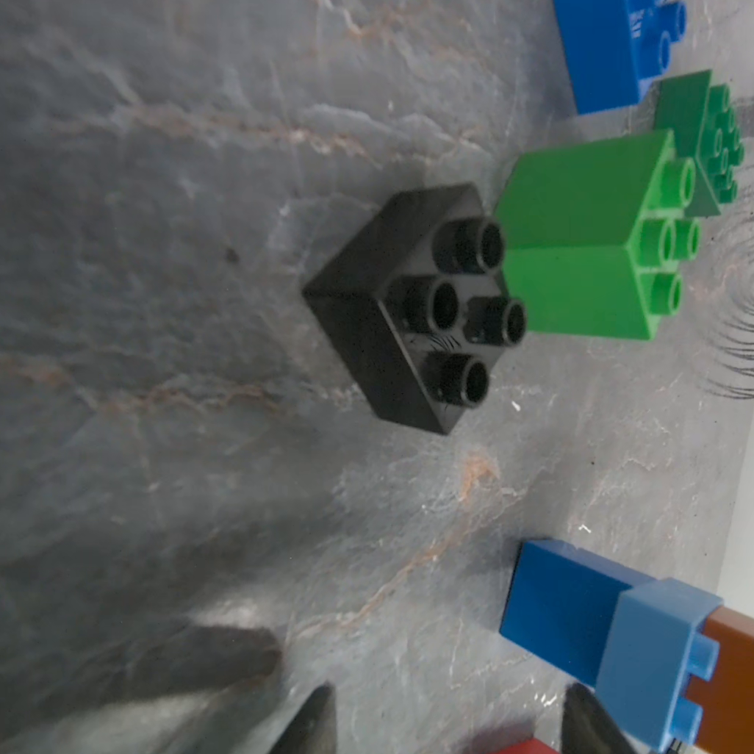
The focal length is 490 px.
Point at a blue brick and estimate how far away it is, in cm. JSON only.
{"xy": [621, 21], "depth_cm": 12.9}
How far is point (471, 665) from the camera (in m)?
0.16
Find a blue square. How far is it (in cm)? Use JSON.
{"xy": [660, 649], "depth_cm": 12.5}
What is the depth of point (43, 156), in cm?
5.6
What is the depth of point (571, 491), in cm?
19.9
